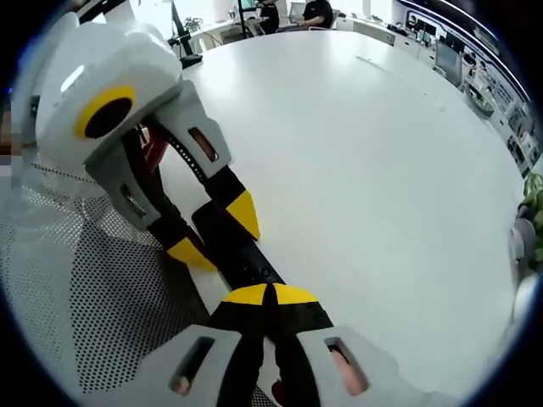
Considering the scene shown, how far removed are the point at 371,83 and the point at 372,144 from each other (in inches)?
8.47

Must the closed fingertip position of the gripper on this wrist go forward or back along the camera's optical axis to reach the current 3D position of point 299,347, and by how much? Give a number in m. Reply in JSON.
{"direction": "back", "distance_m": 0.077}

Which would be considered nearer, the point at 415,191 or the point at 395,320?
the point at 395,320

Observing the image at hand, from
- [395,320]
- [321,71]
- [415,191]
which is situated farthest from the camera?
[321,71]

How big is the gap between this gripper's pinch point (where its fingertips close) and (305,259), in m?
0.031

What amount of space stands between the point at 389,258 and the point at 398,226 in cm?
3.5

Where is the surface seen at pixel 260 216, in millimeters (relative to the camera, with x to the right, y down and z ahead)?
(-10, 12, 172)

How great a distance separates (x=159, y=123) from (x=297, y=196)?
0.138m

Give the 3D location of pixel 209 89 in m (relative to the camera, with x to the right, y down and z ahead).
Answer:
(-0.128, -0.241, 0.304)

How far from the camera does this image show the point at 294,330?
0.207 feet

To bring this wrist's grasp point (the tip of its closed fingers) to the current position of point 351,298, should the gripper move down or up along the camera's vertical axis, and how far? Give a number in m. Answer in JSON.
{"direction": "down", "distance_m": 0.028}

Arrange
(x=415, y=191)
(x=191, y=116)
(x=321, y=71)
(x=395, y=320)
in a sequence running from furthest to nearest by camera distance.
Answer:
(x=321, y=71) → (x=415, y=191) → (x=395, y=320) → (x=191, y=116)

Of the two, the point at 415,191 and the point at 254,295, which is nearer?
the point at 254,295

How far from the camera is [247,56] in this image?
1.274ft

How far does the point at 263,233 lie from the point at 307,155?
102mm

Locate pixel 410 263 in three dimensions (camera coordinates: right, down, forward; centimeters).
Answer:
(14.0, 5.9, 13.1)

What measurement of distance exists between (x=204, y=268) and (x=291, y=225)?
92 millimetres

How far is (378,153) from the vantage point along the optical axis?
189 mm

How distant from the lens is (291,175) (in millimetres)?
188

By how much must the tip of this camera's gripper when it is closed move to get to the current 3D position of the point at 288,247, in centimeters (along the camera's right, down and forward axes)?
(0.6, -1.7, 2.9)

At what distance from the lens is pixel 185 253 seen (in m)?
0.136

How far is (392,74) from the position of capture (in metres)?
0.310

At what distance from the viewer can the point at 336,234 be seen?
157 millimetres

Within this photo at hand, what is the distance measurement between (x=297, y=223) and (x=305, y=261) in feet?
0.120

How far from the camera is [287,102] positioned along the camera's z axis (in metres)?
0.248

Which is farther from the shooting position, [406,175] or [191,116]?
[406,175]

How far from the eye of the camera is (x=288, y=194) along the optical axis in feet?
0.589
